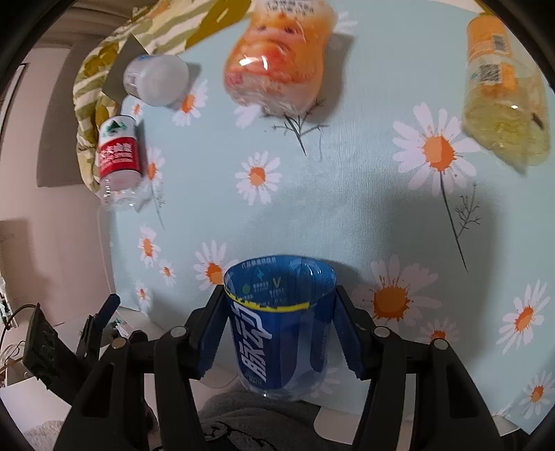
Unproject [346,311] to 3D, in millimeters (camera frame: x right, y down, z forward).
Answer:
(31, 34, 89)

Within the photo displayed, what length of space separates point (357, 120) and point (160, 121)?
0.745ft

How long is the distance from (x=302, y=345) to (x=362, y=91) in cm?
15.7

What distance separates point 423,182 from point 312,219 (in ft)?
0.257

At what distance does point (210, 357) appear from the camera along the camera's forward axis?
2.97 inches

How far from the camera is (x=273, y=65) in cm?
8.1

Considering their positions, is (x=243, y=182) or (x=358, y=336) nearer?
(x=358, y=336)

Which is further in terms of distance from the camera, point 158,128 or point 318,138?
point 158,128

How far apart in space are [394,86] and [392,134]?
37 mm

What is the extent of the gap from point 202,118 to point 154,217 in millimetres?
137

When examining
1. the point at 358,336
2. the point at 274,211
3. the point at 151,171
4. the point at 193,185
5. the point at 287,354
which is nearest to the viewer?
the point at 358,336

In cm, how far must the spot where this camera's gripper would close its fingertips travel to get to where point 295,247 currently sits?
3.8

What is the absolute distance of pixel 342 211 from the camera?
133 mm

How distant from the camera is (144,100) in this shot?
0.157 meters

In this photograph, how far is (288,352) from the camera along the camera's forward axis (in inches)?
3.67

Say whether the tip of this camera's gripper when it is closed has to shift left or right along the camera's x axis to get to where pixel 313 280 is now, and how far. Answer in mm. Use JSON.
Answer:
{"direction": "right", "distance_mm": 21}

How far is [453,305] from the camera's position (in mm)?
103

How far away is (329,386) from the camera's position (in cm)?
15.7

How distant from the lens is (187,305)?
0.231m

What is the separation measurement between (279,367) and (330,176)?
0.118 m

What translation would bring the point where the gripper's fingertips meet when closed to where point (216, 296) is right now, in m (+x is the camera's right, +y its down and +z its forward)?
(-0.032, -0.006, -0.028)

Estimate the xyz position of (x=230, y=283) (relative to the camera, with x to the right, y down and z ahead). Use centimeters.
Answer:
(-2.7, 2.7, 11.9)

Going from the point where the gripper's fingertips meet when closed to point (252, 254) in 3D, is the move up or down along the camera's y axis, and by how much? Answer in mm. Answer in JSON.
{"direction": "up", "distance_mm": 22}

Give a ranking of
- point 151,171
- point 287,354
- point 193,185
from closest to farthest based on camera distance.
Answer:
point 287,354
point 193,185
point 151,171

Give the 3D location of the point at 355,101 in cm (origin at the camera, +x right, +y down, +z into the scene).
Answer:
(5.1, -8.9, 11.3)

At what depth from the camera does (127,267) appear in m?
0.304

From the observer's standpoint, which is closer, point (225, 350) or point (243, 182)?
point (243, 182)
